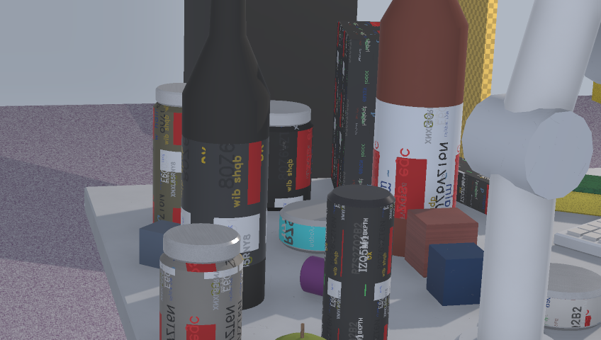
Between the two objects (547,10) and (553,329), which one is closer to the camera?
(547,10)

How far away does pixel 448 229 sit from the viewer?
3.596 feet

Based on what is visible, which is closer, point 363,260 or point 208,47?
point 363,260

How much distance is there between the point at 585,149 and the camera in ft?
2.649

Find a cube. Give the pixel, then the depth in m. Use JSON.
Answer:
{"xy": [455, 273], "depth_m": 1.026}

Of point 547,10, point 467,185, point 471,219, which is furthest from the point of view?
point 467,185

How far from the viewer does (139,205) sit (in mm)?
1305

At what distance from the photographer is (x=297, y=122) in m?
1.283

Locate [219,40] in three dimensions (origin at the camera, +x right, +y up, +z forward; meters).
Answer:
(-0.068, 0.109, 0.962)

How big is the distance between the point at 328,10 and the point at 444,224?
6.356 feet

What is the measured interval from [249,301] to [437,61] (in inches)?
11.86

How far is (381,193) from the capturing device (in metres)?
0.890

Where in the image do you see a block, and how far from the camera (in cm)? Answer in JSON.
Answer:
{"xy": [435, 232], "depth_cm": 109.3}

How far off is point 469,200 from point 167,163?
0.377 meters

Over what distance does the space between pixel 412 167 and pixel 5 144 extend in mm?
3656

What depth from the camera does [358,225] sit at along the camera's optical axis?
2.854ft

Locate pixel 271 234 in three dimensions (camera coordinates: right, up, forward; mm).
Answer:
(-30, -69, 1217)

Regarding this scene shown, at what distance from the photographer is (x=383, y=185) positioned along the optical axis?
1.157 metres

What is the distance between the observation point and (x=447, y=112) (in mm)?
1130
